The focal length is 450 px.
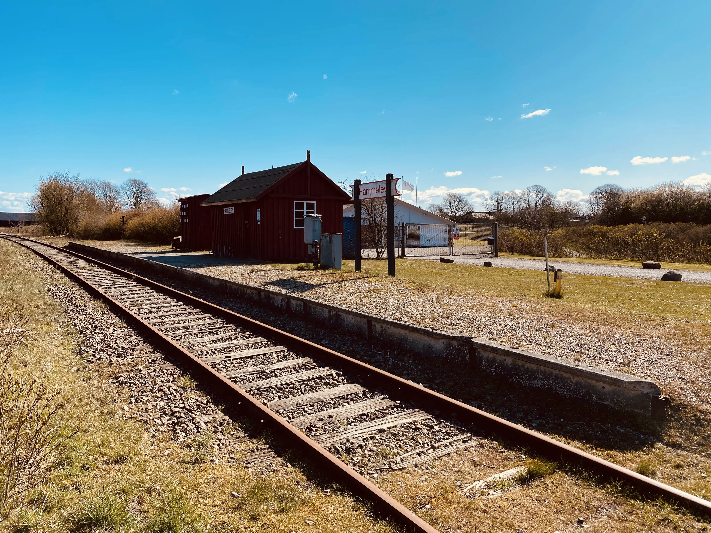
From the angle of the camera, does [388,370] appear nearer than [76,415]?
No

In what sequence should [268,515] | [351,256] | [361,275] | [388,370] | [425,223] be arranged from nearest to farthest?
[268,515] < [388,370] < [361,275] < [351,256] < [425,223]

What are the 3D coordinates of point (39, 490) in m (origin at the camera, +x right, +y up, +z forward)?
(-2.06, -1.46, 2.94)

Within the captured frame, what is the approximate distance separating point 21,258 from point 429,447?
24190 mm

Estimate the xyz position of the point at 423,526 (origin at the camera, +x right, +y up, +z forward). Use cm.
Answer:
(40, -154, 266)

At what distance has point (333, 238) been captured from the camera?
15.9 m

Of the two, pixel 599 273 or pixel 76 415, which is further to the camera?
pixel 599 273

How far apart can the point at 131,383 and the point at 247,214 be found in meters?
16.4

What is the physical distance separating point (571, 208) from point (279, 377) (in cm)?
7575

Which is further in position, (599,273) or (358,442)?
(599,273)

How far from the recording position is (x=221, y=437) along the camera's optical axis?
164 inches

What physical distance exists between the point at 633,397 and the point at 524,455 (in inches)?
57.4

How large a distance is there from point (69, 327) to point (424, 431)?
277 inches

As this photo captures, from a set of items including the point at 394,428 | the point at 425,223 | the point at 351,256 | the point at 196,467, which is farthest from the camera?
the point at 425,223

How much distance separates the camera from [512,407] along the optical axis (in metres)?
4.83

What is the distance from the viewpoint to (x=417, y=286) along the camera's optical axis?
472 inches

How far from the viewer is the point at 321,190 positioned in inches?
802

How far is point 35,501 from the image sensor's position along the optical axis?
9.41 ft

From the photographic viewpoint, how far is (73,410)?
4.49 meters

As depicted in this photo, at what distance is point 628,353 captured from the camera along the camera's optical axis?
5824mm

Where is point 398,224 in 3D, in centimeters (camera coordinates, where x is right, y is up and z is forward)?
(270, 262, 2797)

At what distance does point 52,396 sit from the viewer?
3.04 m

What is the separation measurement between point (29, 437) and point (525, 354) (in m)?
4.82
